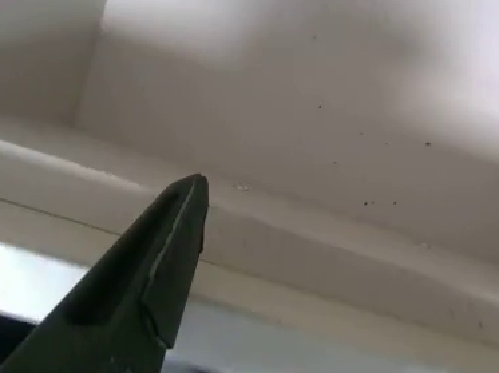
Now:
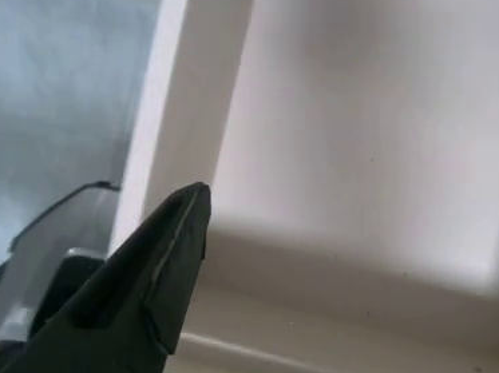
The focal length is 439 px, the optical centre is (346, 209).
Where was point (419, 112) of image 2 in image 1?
[411, 66]
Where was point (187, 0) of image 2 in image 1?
out of view
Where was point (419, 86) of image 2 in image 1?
[416, 24]
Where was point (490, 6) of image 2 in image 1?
out of view
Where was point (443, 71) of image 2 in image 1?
[455, 5]
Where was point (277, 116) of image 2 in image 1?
[182, 45]
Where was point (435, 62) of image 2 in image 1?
out of view
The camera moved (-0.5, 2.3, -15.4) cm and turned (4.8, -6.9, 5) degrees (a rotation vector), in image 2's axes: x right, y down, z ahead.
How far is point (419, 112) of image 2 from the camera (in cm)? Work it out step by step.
In image 1: (411, 66)
Lens distortion: small
With the camera's turn undone = (411, 66) rotated by (-4.8, 6.9, -5) degrees = (453, 95)
Disparity in x = 453 - 419 = 34 px
Pixels from centre = 453 - 346 = 107 px
Depth = (focal length * move right - pixels from centre * move ahead) / disparity = (439 * (-0.5) - 107 * (-15.4)) / 34 = (-219.5 - (-1647.8)) / 34 = 1428.3 / 34 = 42.0 cm
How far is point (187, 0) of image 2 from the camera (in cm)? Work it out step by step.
In image 1: out of view, so can't triangulate
Depth ≈ 31.0 cm
